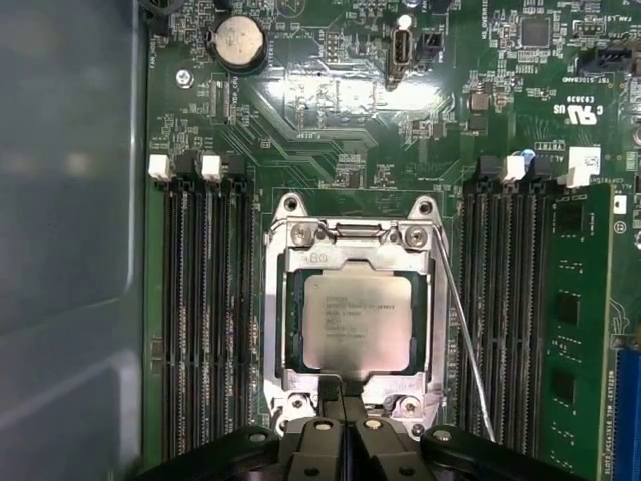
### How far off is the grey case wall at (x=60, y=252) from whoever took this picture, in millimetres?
120 millimetres

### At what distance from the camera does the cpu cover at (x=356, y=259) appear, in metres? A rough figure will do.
0.16 metres

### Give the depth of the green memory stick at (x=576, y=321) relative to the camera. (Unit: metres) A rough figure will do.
0.15 metres

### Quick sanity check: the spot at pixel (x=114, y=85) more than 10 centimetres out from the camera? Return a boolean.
true

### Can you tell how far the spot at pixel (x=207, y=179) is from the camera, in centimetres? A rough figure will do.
15 centimetres

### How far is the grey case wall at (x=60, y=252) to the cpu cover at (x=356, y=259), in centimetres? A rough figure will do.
10 centimetres

